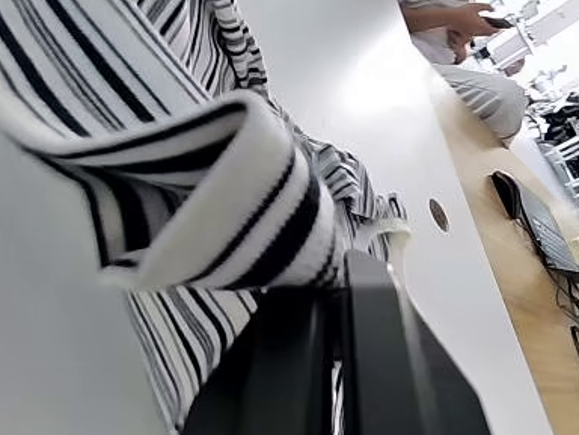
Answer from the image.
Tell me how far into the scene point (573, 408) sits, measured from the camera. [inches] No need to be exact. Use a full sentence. The distance from the camera to point (573, 408) is 21 inches.
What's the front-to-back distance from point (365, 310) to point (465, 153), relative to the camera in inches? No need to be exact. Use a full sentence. The camera's distance to point (465, 153) is greater than its distance to point (365, 310) by 24 inches.
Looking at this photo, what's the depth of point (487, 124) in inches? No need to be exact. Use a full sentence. Along the camera's viewing axis, point (487, 124) is 36 inches out.
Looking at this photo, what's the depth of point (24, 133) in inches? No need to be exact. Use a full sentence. The depth of point (24, 133) is 3 inches.
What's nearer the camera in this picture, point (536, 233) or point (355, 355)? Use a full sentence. Weighing point (536, 233) against point (355, 355) for camera distance, the nearer is point (355, 355).
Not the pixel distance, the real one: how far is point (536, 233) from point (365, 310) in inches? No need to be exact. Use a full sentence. distance from point (536, 233) to point (365, 310) is roughly 31 inches
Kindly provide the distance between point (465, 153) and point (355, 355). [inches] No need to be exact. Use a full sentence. The distance separating point (465, 153) and point (355, 355) is roughly 27 inches.
